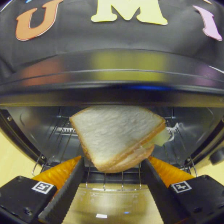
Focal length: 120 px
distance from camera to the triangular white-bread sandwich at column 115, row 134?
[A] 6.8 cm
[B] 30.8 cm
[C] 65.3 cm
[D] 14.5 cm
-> [D] 14.5 cm
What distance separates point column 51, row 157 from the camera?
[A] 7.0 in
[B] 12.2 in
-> [A] 7.0 in
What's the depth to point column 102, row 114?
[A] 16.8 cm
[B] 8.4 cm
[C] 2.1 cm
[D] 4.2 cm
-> [A] 16.8 cm
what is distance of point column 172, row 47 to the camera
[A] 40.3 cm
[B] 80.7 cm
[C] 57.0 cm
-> [A] 40.3 cm
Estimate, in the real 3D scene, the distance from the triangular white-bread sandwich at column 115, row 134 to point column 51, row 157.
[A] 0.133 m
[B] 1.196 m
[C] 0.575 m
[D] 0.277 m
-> [A] 0.133 m
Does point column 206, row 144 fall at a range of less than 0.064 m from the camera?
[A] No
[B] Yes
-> [A] No
